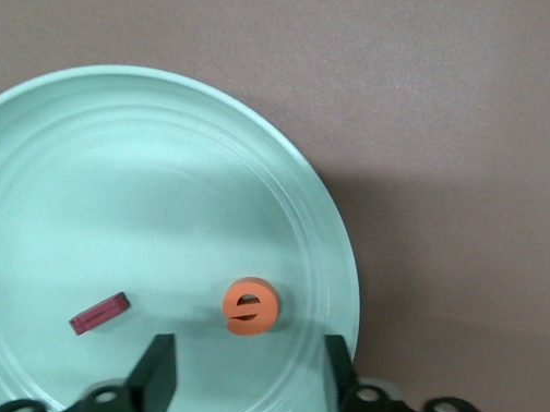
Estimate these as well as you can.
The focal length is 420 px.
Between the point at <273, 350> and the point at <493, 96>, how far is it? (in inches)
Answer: Around 5.9 in.
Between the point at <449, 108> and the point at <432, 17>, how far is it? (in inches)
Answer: Around 1.5 in.
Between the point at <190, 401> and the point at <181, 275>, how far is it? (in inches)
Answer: Around 2.5 in.
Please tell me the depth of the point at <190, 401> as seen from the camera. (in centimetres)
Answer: 20.6 cm, roughly.
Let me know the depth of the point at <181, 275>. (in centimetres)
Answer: About 19.8 cm from the camera.
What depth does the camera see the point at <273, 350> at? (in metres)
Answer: Depth: 0.198 m.
